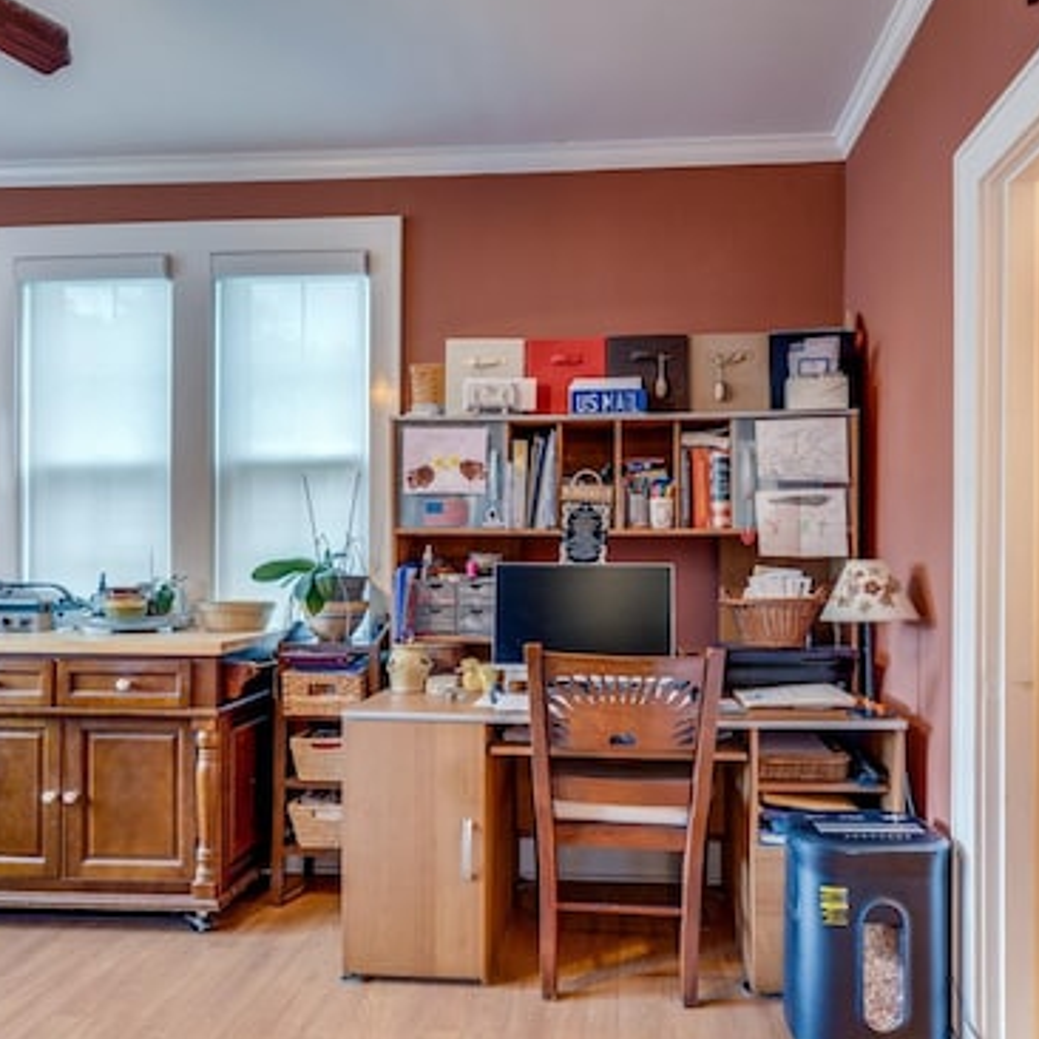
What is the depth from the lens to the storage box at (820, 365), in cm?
297.5
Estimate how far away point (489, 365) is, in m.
3.207
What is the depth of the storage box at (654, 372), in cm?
315.8
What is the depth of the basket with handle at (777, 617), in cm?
279.3
